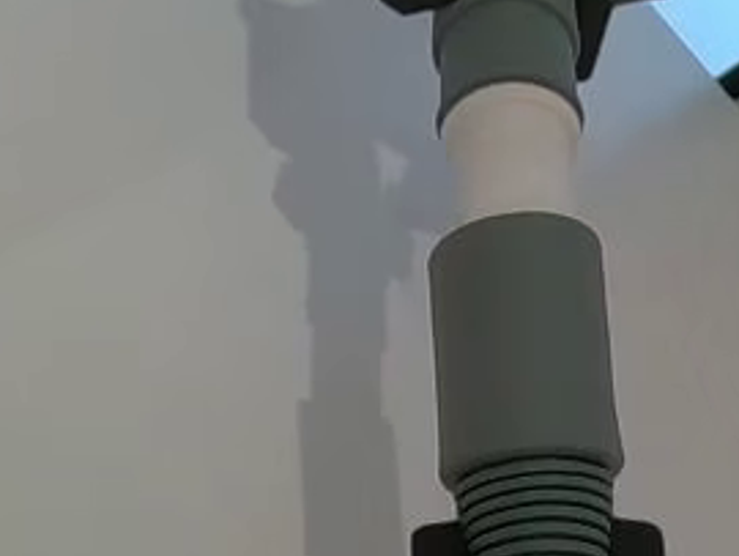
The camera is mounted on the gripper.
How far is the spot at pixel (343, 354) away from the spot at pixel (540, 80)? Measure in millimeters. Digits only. 138
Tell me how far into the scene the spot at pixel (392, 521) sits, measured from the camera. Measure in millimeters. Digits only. 300
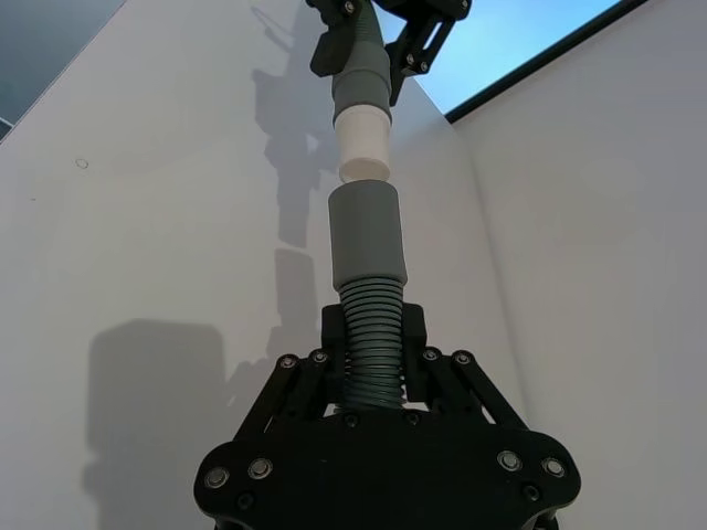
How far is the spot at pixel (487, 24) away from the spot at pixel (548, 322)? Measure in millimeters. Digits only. 579
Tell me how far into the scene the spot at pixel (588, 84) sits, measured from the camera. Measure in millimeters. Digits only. 775
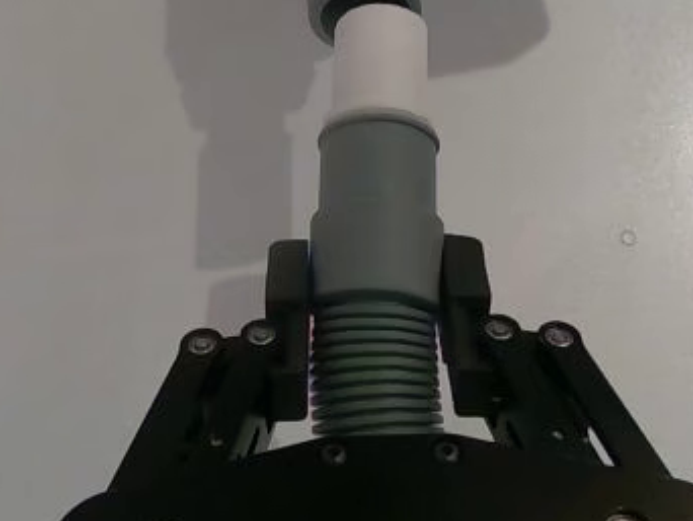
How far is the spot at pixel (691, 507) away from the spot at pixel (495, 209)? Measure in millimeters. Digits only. 139
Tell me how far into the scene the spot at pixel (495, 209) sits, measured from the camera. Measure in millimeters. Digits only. 243
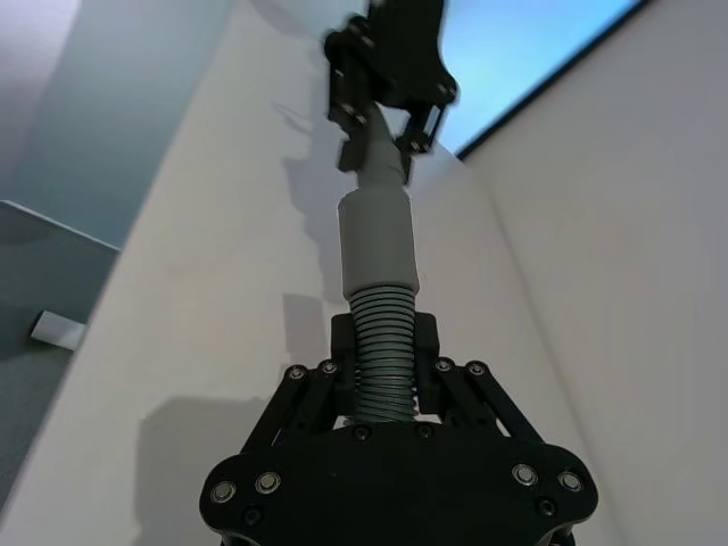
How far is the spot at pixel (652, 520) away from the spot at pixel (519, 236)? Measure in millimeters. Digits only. 491
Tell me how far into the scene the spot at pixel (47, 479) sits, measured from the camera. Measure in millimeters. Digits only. 171
